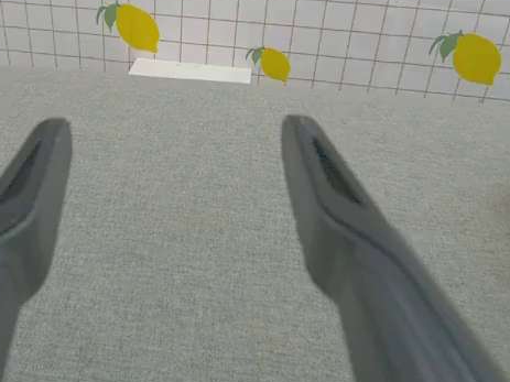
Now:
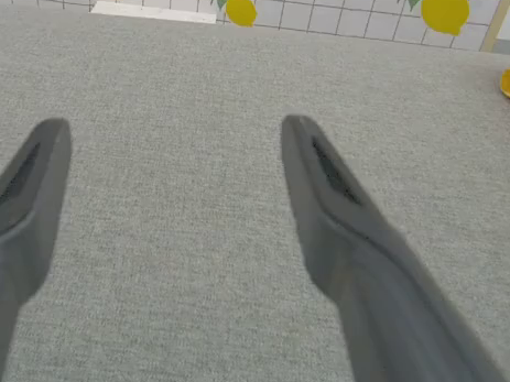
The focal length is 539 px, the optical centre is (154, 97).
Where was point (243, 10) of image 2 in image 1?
[278, 64]
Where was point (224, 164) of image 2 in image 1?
[286, 220]
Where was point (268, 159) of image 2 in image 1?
hidden
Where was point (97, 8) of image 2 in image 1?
[136, 65]
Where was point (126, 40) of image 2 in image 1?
[181, 102]
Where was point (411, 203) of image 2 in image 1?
[462, 255]
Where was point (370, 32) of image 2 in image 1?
[404, 83]
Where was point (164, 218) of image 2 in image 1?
[237, 271]
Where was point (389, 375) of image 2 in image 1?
on the gripper
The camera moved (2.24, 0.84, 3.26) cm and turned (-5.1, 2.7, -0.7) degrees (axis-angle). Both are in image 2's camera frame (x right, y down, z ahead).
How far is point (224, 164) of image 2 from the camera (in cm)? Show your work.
In image 1: (286, 220)
Lens distortion: small
Corrected for the turn = (286, 220) rotated by (5.1, -2.7, 0.7) degrees = (256, 171)
Shift in x = 256 - 224 = 32 px
Pixels from centre = 256 - 154 = 102 px
Depth = (focal length × move right - pixels from centre × move ahead) / shift = (539 × 2.24 - 102 × 3.26) / 32 = (1207.36 - 332.52) / 32 = 874.84 / 32 = 27.3 cm
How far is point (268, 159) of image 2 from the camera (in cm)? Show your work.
In image 1: hidden, so can't triangulate
Estimated depth ≈ 27.6 cm
